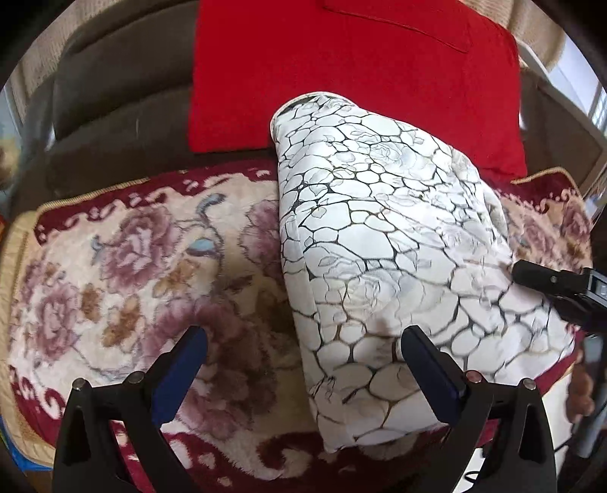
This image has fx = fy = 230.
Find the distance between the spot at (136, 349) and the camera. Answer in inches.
7.1 in
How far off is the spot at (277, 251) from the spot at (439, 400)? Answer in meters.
0.207 m
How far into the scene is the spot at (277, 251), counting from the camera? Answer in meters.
0.246 m
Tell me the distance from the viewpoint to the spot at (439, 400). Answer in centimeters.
6.4 cm
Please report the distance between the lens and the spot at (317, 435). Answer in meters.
0.158 m
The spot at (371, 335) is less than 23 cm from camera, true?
Yes
